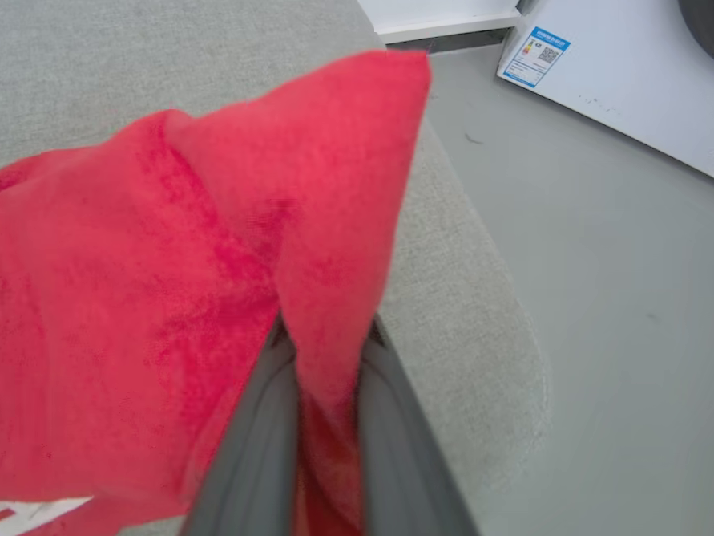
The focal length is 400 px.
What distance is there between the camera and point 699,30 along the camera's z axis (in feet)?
1.845

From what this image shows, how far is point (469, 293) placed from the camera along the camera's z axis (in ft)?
0.749

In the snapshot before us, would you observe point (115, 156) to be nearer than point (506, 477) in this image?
Yes

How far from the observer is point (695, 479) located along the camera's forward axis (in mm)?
631

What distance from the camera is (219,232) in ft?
0.320

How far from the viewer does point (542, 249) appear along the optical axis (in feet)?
2.447

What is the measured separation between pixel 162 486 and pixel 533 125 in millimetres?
939

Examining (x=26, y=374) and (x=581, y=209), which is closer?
(x=26, y=374)

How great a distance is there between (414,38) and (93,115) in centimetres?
68.7

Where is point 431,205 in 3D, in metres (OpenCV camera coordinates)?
(0.045, -0.039, 0.246)

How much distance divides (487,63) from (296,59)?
2.566ft

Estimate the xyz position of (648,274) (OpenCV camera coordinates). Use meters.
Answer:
(0.542, 0.011, 0.766)

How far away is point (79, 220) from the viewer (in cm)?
10.3

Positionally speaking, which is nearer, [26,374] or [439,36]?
[26,374]

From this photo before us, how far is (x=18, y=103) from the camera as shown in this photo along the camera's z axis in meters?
0.206

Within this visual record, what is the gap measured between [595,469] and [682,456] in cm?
15.8

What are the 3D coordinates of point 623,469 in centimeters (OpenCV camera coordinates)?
(40.6, 30.8, 62.2)

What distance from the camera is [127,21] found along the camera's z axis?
0.250 m

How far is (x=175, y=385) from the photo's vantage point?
97 millimetres

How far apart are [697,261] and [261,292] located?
975 mm

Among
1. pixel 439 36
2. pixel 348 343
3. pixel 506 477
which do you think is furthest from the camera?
pixel 439 36

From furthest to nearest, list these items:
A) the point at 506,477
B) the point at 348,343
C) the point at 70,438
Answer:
the point at 506,477 > the point at 70,438 > the point at 348,343

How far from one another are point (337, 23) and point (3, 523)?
35.9 centimetres
